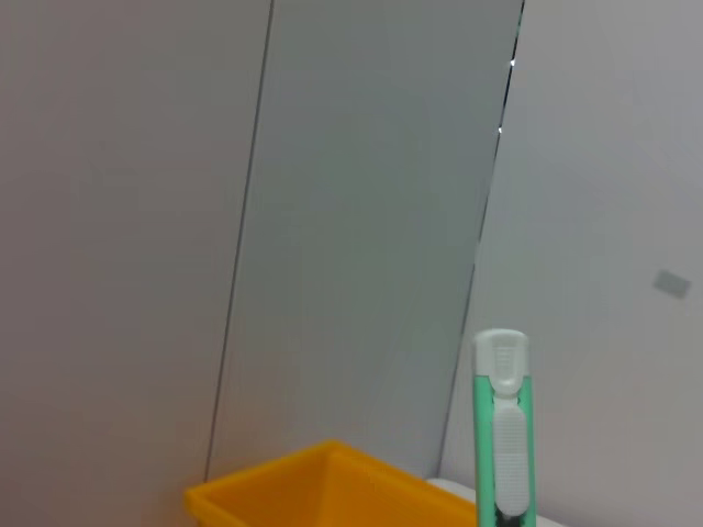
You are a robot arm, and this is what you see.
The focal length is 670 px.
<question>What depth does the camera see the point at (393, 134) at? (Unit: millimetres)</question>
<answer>Maybe 535 mm.</answer>
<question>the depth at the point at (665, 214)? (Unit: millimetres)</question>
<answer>663 mm from the camera.</answer>
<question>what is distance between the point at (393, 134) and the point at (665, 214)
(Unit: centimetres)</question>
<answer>30.8 cm or so.</answer>
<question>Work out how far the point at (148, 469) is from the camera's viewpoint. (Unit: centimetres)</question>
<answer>It's roughly 37.9 cm from the lens.</answer>
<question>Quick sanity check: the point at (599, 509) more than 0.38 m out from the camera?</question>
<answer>Yes.</answer>
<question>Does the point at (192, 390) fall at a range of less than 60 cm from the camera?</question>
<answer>Yes.</answer>
